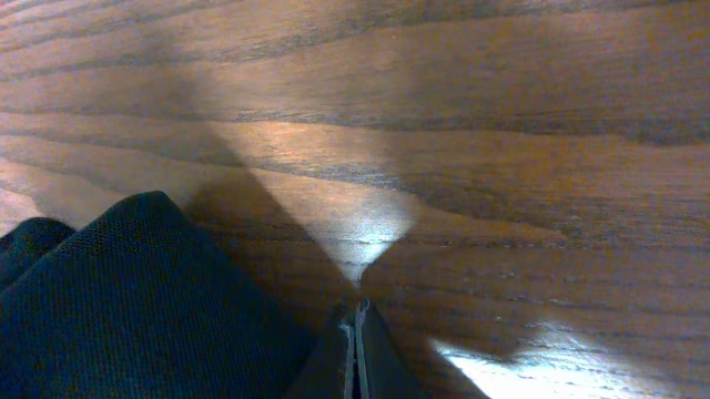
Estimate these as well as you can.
Guess how far the surface at (336, 176) is from the lens.
98 mm

How far into the scene is the surface at (520, 146), counting from the camera?
79 mm

How far is the surface at (419, 331) from where the picture was taken?
95 mm

